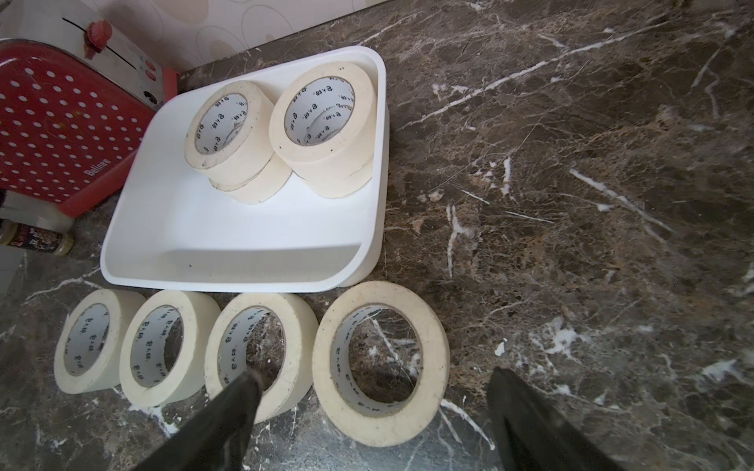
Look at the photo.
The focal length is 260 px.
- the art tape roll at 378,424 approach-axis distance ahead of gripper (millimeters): 57
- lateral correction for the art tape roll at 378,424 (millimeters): 1 to the right
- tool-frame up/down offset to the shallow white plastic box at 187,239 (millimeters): 89 down
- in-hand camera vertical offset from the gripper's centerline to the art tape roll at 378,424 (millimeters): 124 down
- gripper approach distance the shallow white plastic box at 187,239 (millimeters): 273
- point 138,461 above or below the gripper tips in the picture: below
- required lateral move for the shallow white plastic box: left
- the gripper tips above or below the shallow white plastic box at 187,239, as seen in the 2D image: below
